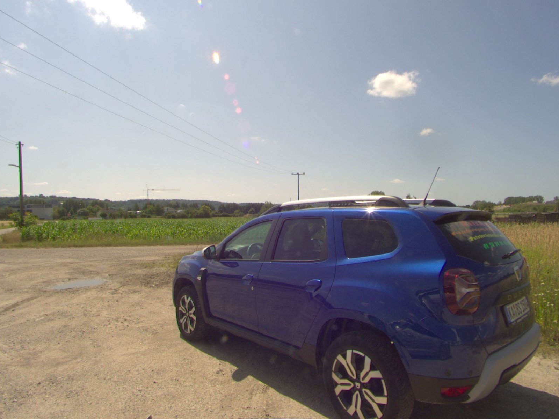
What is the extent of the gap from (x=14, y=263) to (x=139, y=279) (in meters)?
5.86

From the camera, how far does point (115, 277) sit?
8.79 metres

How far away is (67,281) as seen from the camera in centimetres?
830

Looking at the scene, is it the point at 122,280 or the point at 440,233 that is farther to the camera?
the point at 122,280

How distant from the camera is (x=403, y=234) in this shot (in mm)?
2406

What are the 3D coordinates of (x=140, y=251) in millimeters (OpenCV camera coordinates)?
(-5972, 1746, 14624)

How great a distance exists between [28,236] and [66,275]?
15970 millimetres

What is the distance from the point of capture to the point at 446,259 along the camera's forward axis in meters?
2.18

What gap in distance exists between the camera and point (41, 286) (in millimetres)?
7628

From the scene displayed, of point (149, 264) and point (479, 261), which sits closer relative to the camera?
point (479, 261)

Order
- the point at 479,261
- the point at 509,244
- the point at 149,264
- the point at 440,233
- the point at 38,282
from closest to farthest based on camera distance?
1. the point at 479,261
2. the point at 440,233
3. the point at 509,244
4. the point at 38,282
5. the point at 149,264

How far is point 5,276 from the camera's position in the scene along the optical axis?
28.6 feet

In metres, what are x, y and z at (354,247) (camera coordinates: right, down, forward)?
(0.57, 0.28, 2.60)

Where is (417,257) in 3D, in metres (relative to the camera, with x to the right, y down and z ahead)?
(0.92, 0.31, 2.29)

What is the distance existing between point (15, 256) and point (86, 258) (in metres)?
3.01

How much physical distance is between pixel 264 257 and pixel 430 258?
1561 millimetres

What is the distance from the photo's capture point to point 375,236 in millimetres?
2597

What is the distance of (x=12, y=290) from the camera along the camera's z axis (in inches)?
278

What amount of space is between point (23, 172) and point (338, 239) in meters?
38.8

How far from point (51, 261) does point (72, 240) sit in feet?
24.0

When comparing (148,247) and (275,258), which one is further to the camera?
(148,247)

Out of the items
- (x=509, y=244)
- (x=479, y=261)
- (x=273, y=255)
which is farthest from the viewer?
(x=273, y=255)

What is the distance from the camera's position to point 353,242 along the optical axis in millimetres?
2822
